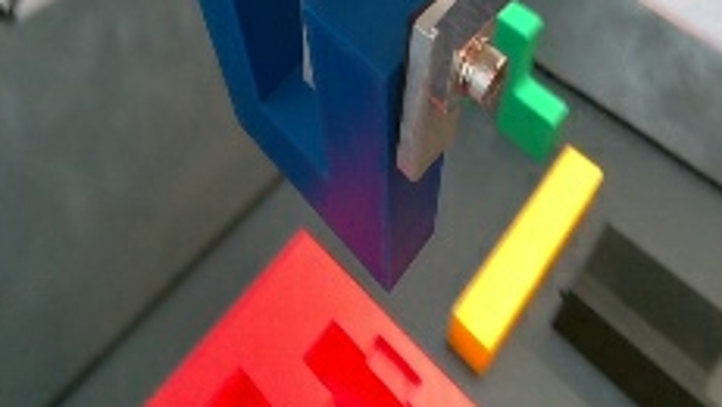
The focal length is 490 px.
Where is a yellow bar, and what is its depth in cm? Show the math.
Position in the image: (498, 292)
Endpoints: (459, 352), (586, 162)
Span in pixels = √((586 − 459)² + (352 − 162)²) = 229 px
Physical span ≈ 19.9 cm
Distance from the camera = focal length × physical span / span in pixels = 490 × 19.9 / 229 = 42.6 cm
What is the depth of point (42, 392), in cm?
39.2
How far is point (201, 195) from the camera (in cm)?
46.6
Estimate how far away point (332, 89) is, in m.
0.146
